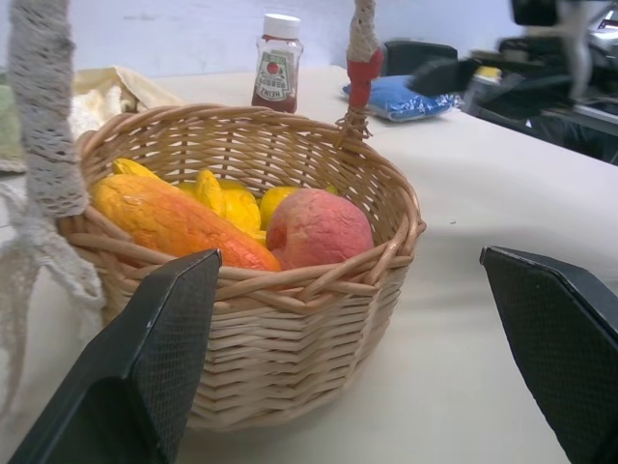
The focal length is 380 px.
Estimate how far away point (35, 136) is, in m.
0.127
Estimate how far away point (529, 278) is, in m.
0.080
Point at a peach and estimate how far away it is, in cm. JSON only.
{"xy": [318, 227], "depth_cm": 19.8}
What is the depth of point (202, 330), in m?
0.087
